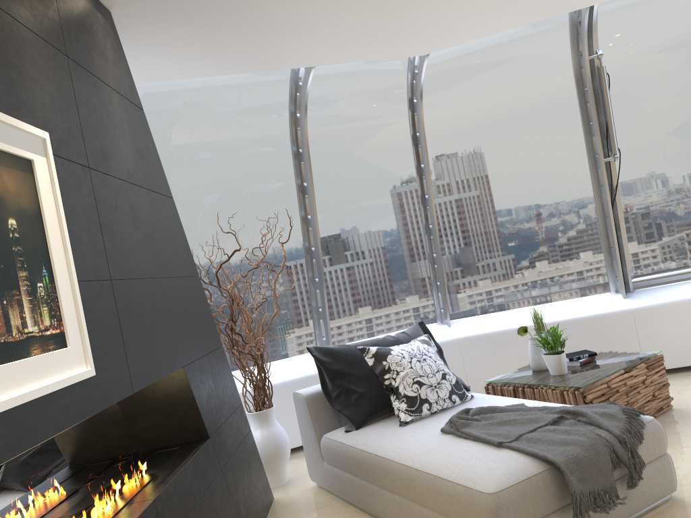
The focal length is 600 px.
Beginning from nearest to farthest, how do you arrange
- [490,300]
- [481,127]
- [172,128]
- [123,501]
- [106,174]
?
[123,501], [106,174], [172,128], [481,127], [490,300]

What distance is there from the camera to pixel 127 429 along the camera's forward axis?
2.98 meters

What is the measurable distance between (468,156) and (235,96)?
2234 millimetres

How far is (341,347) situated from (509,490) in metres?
1.77

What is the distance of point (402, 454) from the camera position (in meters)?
3.21

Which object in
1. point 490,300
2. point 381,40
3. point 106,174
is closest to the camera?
point 106,174

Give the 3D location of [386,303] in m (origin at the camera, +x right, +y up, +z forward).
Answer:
(0.41, -0.44, 5.97)

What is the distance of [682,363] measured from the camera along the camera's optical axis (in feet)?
17.0

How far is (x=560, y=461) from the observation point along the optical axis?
2.63 metres

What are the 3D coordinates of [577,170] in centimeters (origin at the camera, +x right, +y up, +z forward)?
(214, 81, 552)

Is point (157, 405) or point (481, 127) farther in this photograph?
point (481, 127)

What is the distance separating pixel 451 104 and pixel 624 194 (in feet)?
5.90

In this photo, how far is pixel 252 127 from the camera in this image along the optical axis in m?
5.14

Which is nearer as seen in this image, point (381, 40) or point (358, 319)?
point (381, 40)

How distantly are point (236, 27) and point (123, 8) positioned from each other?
0.66 m

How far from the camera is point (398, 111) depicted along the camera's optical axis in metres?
5.56

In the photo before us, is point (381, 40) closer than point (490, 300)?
Yes

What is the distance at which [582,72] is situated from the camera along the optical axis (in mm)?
5180

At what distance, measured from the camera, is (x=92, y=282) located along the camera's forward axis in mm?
2102

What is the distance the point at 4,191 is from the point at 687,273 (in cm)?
557

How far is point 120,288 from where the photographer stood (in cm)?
232

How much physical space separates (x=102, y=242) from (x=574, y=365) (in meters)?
3.53

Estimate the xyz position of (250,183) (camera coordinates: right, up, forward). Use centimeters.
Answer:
(-83, 66, 526)
